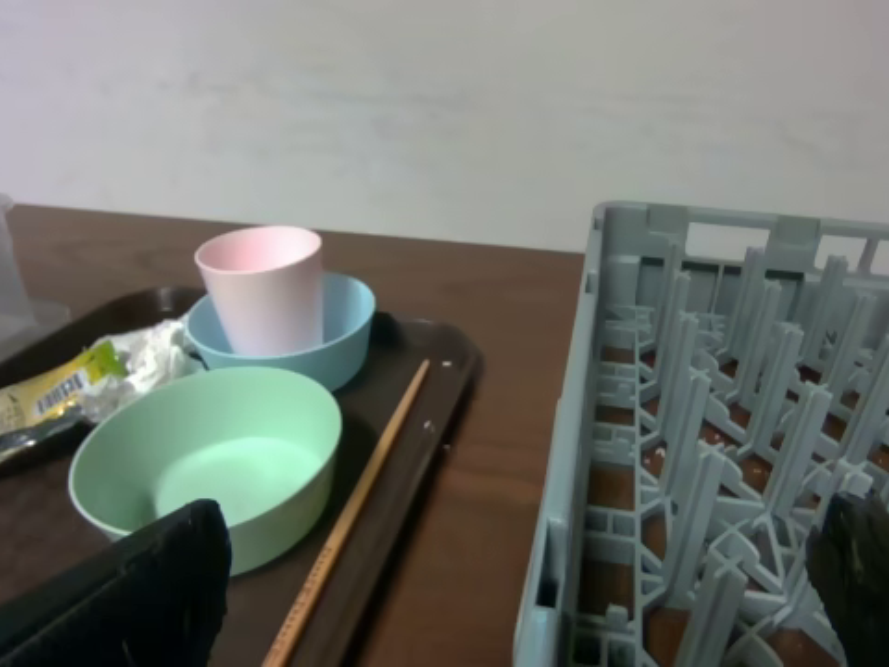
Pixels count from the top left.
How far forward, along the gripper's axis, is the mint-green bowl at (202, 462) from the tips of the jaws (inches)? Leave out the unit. 7.7
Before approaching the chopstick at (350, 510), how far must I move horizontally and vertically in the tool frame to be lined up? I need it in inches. left 3.2, down 5.4
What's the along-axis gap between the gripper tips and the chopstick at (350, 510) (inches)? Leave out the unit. 6.6
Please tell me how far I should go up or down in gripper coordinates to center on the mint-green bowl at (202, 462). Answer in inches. down 5.1
